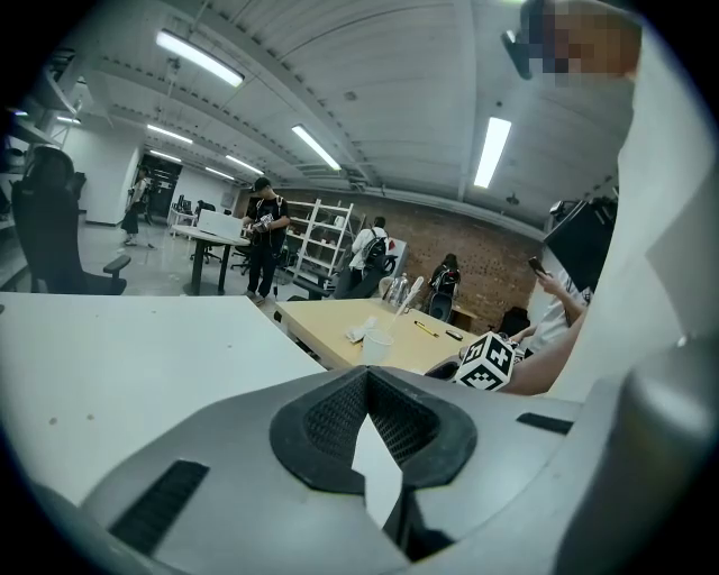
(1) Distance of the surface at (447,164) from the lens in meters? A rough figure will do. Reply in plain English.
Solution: The camera is separated from the surface at (447,164) by 2.2m.
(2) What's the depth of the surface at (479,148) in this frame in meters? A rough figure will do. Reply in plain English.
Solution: In this image, the depth of the surface at (479,148) is roughly 1.6m.
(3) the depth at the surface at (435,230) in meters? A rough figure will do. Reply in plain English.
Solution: From where the picture was taken, the surface at (435,230) is about 3.2m away.
